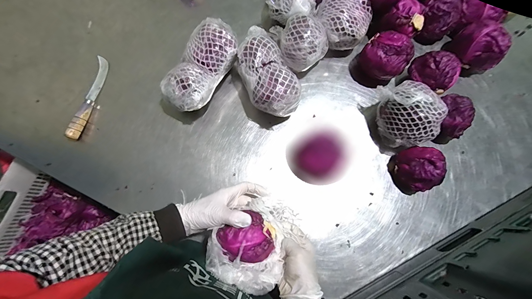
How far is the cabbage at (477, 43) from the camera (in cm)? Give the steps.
Opposite edges: (463, 67), (505, 28)
Actual size ≈ 13.2 cm
Apparent size = √((505 - 463)² + (67 - 28)²) = 57 px
Focal length ≈ 240 px
Depth = focal length × actual size / apparent size = 240 × 13.2 / 57 = 55.6 cm
